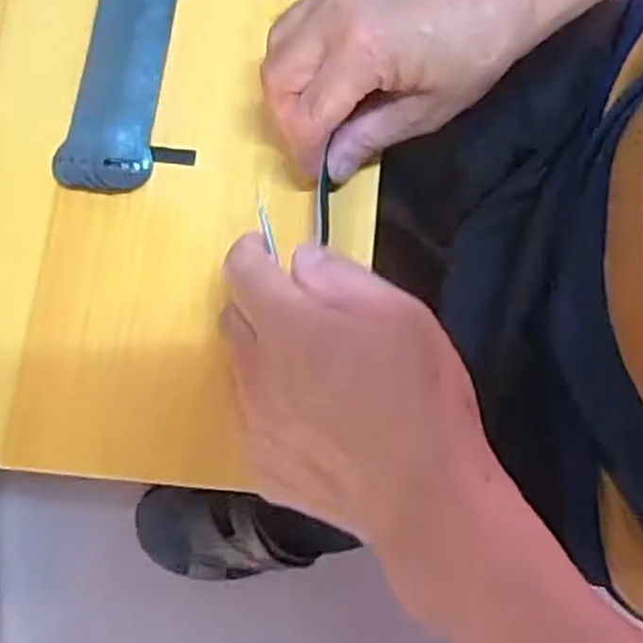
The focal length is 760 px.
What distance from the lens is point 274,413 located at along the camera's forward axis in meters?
0.306

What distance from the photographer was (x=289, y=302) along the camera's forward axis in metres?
0.312

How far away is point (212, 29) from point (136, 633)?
738 millimetres

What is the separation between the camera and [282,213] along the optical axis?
0.390 m

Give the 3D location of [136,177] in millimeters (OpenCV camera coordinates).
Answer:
(-95, -76, 395)

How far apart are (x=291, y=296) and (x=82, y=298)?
5.30 inches

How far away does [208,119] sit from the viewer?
39.6 centimetres

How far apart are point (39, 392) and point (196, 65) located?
177mm

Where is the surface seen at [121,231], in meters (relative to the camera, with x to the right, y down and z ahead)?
(-0.101, -0.048, 0.400)

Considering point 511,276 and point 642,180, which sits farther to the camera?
point 511,276

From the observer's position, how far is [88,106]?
0.400 meters

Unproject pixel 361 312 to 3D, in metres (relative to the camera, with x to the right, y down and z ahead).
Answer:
(0.017, -0.005, 0.308)

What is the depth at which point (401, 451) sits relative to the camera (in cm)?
29.8

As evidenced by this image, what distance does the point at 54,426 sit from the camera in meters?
0.390

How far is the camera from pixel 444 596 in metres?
0.300

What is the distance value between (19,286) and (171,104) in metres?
0.117

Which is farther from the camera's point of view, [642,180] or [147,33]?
[147,33]

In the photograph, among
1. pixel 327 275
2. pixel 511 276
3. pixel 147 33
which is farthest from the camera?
pixel 511 276

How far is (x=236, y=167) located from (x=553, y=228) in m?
0.186

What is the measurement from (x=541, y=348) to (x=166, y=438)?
0.204 metres

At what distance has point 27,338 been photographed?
0.395 m

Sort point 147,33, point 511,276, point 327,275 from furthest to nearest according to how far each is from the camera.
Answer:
1. point 511,276
2. point 147,33
3. point 327,275

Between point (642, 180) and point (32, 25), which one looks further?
point (32, 25)
